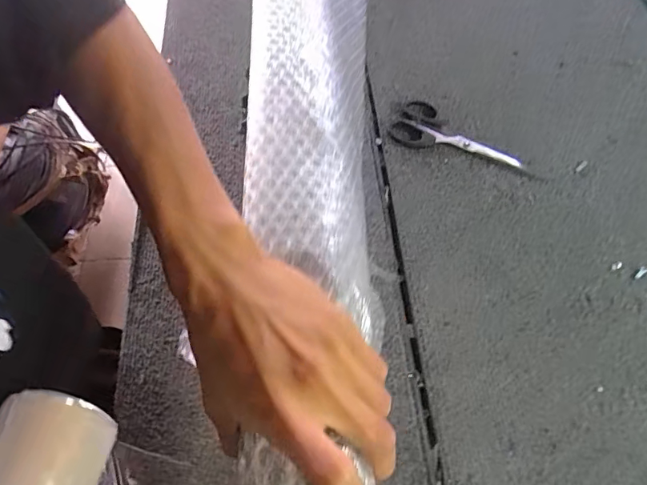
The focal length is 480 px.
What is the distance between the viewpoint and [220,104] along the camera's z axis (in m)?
0.572

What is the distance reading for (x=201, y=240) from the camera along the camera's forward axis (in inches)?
10.57

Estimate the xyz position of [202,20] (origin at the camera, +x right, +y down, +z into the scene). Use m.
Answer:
(-0.168, -0.307, 0.659)

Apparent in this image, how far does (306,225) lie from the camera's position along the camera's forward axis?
12.72 inches

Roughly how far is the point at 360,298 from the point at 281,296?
0.071 m

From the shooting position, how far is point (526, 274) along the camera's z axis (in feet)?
1.455

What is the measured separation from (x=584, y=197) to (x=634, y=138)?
109 millimetres

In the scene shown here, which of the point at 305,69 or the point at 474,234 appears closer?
the point at 305,69

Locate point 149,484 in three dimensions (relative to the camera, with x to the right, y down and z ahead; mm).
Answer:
(-137, 190, 374)

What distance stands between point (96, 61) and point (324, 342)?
213mm

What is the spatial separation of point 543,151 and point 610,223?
101 millimetres

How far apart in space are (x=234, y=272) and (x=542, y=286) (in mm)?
304

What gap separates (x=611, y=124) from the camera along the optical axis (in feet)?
1.733

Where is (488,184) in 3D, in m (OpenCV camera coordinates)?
(0.170, -0.060, 0.494)

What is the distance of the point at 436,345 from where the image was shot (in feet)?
1.360

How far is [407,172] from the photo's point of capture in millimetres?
506

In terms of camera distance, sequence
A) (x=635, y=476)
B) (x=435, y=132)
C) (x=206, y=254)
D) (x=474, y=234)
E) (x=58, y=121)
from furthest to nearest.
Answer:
(x=58, y=121) → (x=435, y=132) → (x=474, y=234) → (x=635, y=476) → (x=206, y=254)

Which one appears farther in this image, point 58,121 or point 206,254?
point 58,121

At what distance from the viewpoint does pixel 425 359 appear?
0.410 m

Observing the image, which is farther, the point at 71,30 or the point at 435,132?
the point at 435,132

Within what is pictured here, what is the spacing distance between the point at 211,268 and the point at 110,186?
5.152ft

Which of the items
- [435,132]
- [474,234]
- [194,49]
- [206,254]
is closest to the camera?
[206,254]

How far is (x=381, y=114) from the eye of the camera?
0.550 m
